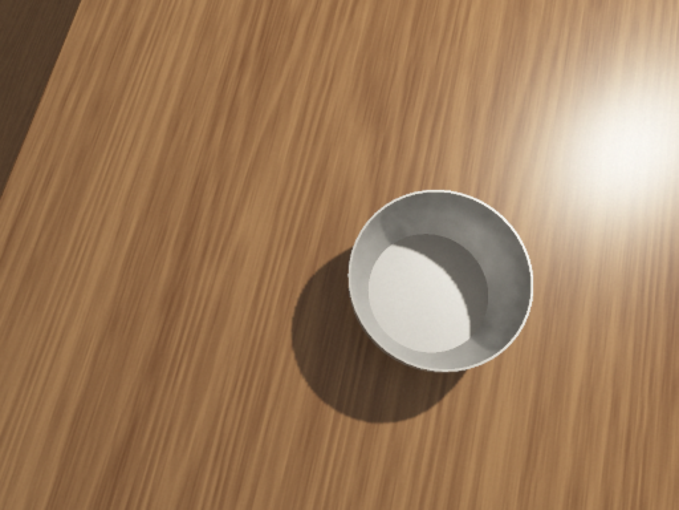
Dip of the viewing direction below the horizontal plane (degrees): 74
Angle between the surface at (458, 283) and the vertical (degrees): 90
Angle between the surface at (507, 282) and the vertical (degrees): 26
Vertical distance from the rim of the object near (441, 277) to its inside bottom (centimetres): 3
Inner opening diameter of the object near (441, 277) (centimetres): 9
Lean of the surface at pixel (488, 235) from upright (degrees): 20
